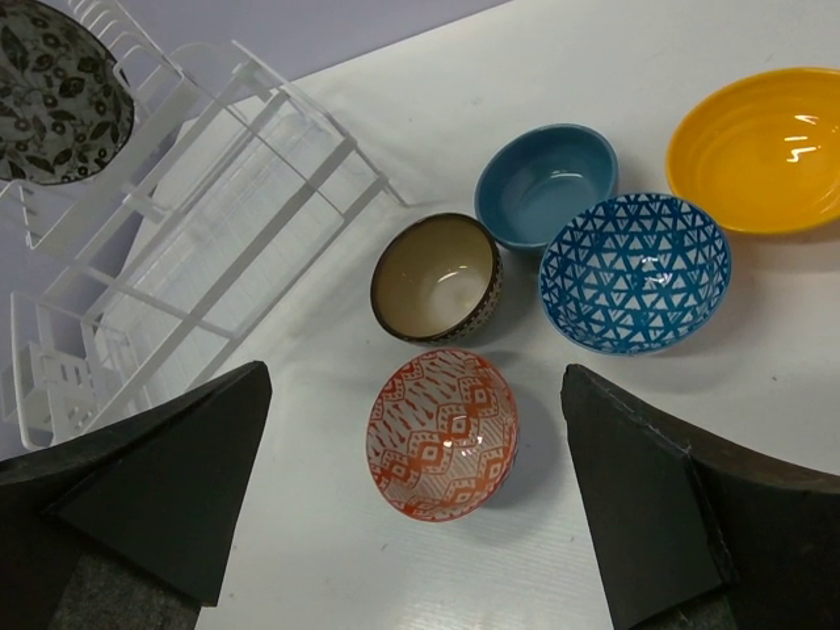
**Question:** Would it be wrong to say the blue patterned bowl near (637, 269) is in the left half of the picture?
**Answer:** yes

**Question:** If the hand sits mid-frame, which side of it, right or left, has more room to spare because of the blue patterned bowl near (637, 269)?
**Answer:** left

